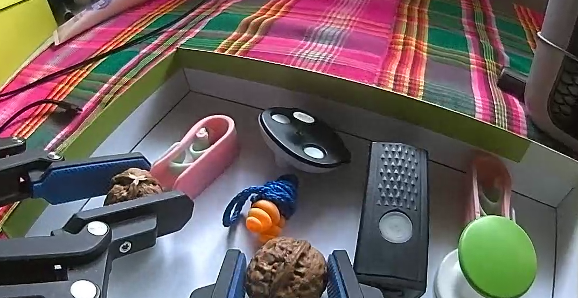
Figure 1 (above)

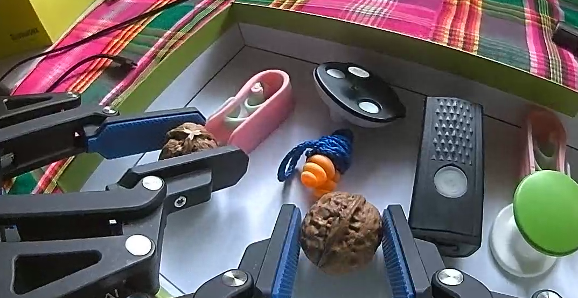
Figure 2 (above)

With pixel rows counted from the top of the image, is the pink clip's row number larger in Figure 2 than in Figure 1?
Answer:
no
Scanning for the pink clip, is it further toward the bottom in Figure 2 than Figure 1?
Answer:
no
